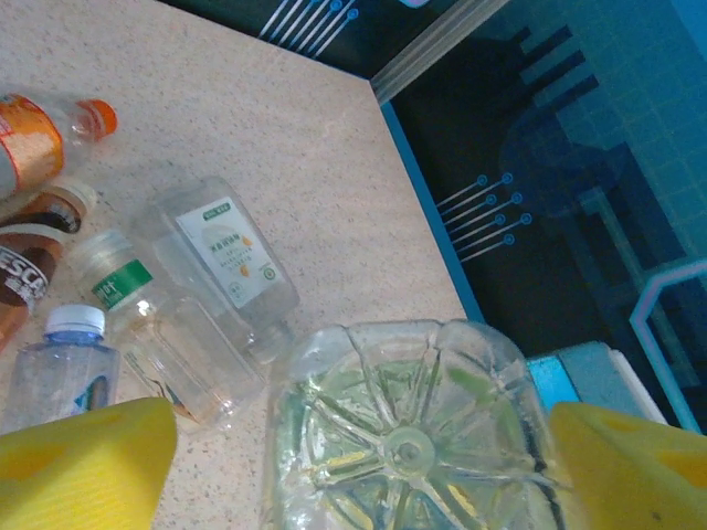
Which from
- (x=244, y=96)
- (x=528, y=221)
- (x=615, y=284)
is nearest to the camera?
(x=244, y=96)

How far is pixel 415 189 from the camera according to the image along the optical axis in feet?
2.453

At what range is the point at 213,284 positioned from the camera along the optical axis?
13.17 inches

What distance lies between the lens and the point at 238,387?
32.0 centimetres

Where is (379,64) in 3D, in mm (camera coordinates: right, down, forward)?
(47, -357, 765)

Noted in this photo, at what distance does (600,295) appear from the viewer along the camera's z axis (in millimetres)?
622

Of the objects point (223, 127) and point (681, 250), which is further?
point (681, 250)

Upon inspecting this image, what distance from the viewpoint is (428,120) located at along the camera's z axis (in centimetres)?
77.6

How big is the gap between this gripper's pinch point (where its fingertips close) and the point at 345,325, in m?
0.399

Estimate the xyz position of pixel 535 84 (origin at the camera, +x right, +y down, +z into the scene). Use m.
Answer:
(0.278, -0.275, 0.652)

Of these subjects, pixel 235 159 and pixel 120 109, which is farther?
pixel 235 159

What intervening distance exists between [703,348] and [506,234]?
11.74 inches

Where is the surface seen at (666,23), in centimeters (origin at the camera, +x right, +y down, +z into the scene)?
(40.1, -30.8, 54.5)

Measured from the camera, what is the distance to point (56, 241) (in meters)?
0.278

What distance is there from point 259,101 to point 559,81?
0.438 meters

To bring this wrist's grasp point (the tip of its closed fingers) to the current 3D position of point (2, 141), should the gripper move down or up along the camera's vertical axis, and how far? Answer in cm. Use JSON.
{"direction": "up", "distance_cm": 11.0}

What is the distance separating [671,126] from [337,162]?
43.9 centimetres

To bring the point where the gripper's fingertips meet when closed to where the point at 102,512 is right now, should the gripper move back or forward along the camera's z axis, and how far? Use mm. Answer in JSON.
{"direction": "back", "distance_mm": 25}

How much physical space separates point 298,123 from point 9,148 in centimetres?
36.3

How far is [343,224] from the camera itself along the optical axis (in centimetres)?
55.9

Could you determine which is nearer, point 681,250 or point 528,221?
point 681,250

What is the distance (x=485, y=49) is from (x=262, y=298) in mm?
582

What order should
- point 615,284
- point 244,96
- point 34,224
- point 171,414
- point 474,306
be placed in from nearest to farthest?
point 171,414 → point 34,224 → point 244,96 → point 615,284 → point 474,306

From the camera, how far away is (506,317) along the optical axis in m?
0.714

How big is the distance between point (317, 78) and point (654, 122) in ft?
1.549

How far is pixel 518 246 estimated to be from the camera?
0.692 metres

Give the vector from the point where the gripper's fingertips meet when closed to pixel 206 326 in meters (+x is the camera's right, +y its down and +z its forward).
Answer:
(-0.110, 0.011, 0.223)
